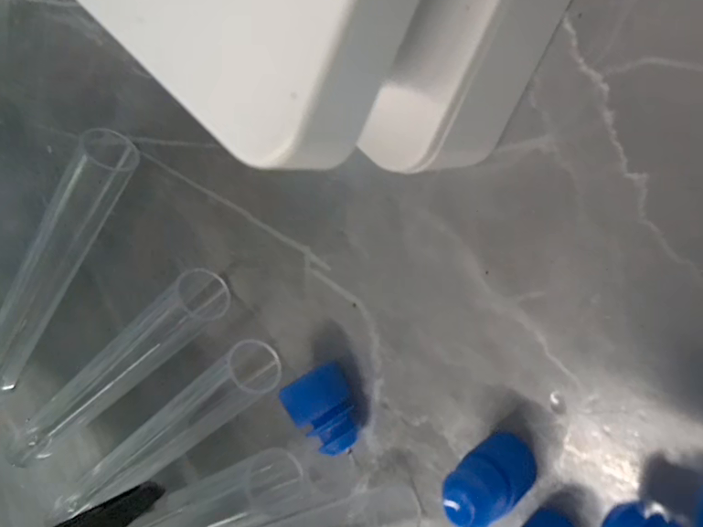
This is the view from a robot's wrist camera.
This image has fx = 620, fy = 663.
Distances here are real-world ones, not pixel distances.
distance from point (64, 23) to point (137, 18) is roughly 6 in
Point (418, 234) is at a depth of 6 in.
Along the camera's viewing axis, point (14, 409) is 12 in out.
A straight line from point (14, 409) to point (259, 464) would be 6 in long.
